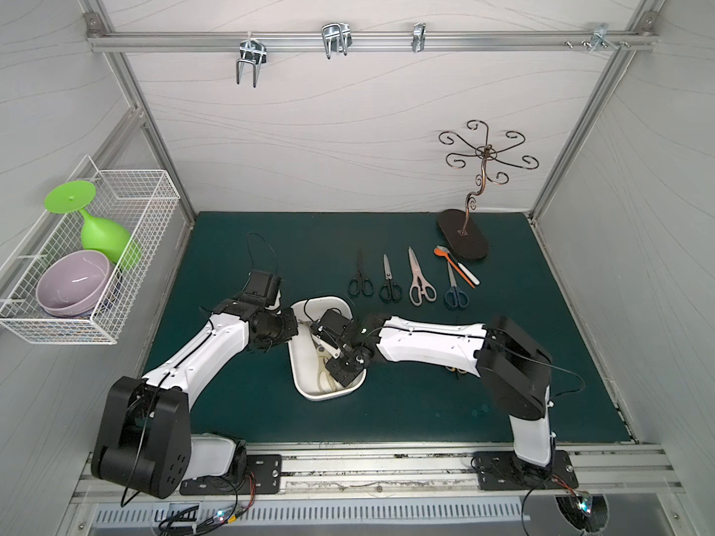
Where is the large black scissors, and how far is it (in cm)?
(362, 284), 106.0 cm
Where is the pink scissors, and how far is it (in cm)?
(421, 289), 104.3 cm
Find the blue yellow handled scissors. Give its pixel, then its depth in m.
(455, 297), 1.026 m
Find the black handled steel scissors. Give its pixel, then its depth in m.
(391, 291), 1.038 m
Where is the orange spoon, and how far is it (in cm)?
(437, 251), 113.8 cm
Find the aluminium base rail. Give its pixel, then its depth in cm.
(359, 472), 77.2 cm
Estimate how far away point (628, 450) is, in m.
0.797
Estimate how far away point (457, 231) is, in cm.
116.5
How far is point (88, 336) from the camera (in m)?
0.582
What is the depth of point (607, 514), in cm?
71.3
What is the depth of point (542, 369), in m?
0.514
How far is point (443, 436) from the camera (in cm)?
80.1
